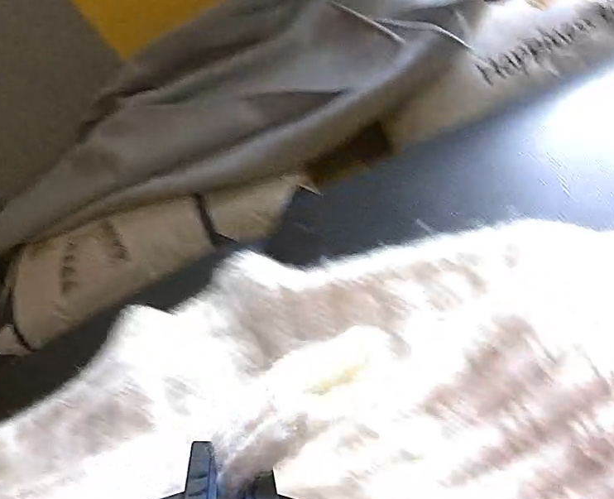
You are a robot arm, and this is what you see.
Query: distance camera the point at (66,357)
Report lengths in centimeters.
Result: About 35.2 cm.
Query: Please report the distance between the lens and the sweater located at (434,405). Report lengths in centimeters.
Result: About 17.6 cm.
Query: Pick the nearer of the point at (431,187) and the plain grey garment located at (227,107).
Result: The point at (431,187).
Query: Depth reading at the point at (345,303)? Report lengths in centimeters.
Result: About 22.8 cm.
